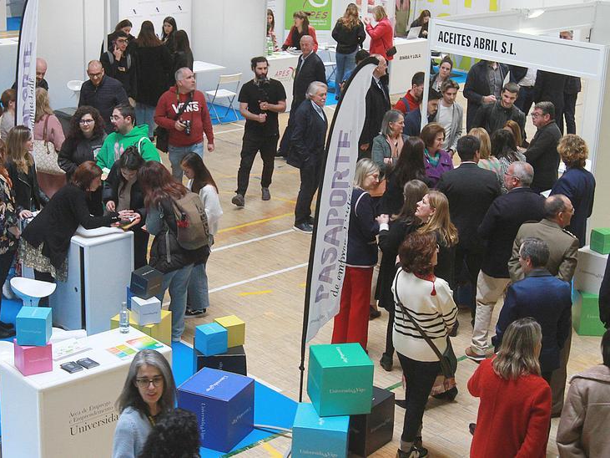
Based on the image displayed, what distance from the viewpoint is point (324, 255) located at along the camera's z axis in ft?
18.0

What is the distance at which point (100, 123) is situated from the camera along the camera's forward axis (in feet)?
27.7

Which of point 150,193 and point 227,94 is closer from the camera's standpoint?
point 150,193

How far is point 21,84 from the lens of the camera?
25.2 feet

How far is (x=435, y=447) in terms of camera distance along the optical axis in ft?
19.4

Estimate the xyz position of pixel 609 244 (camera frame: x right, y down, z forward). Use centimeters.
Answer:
(231, 12, 762)

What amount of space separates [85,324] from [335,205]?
8.54ft

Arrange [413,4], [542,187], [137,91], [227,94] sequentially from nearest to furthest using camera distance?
[542,187]
[137,91]
[227,94]
[413,4]

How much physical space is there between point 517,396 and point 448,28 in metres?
4.93

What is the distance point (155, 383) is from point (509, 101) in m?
6.05

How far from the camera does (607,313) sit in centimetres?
596

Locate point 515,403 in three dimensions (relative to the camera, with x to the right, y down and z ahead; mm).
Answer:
(958, 793, 4569)

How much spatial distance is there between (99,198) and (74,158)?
2.84 feet

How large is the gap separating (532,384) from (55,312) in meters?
4.02

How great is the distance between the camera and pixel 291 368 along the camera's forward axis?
6844 mm

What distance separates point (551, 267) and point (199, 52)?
29.9 feet

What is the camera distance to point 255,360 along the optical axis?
6.95 metres

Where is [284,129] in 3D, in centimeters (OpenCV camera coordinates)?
(-29, -136, 1358)

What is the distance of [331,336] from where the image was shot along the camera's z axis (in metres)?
7.30

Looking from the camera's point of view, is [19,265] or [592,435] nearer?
[592,435]

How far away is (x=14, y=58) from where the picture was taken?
14259 mm

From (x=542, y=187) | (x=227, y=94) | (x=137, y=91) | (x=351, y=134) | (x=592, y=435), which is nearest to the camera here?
(x=592, y=435)

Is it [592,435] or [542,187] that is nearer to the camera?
[592,435]
